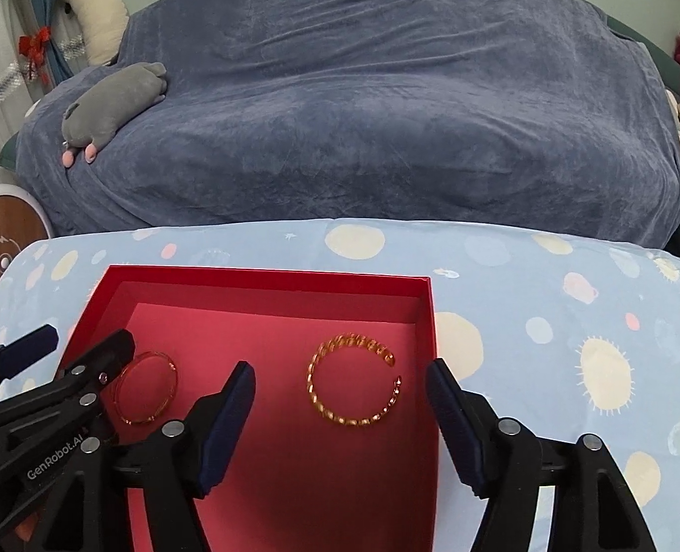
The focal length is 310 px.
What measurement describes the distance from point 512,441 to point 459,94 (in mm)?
801

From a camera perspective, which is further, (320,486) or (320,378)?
(320,378)

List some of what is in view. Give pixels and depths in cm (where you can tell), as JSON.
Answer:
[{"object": "plain closed bangle", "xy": [146, 386]}, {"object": "light blue cloth", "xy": [587, 353], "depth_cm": 17.6}, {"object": "twisted open-ended bangle", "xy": [352, 379]}, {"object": "shallow red box", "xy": [261, 276], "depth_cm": 18.9}]

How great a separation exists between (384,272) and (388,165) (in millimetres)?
446

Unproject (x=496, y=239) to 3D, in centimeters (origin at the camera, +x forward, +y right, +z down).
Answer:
(26.2, 14.6, -3.6)

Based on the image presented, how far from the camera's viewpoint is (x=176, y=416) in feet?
0.56

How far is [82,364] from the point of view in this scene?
9.4 centimetres

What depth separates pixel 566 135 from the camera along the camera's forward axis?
0.54 m

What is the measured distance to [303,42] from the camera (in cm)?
76.7

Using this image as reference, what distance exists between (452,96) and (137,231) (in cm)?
71.3

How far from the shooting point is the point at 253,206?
0.72 metres

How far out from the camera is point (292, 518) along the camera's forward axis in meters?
0.13

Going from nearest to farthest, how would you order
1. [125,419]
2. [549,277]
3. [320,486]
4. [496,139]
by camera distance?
1. [320,486]
2. [125,419]
3. [549,277]
4. [496,139]

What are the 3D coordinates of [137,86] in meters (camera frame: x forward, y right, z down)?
(0.737, -0.686, -0.656)

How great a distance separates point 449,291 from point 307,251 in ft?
0.40

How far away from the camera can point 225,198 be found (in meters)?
0.70

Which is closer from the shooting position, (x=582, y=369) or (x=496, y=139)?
(x=582, y=369)

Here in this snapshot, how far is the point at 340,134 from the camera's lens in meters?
0.60
